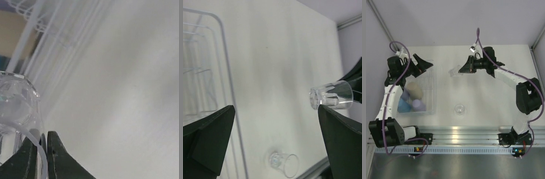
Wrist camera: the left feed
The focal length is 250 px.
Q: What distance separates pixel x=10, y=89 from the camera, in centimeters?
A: Somewhere near 14.7 centimeters.
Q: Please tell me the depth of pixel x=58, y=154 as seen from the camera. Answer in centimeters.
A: About 10.2 centimeters from the camera.
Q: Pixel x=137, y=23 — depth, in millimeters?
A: Its depth is about 345 millimeters.
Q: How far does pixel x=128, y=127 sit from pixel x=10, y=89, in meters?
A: 0.218 meters
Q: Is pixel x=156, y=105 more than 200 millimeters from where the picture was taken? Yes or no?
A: Yes.
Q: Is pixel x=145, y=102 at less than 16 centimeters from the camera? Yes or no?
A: No.
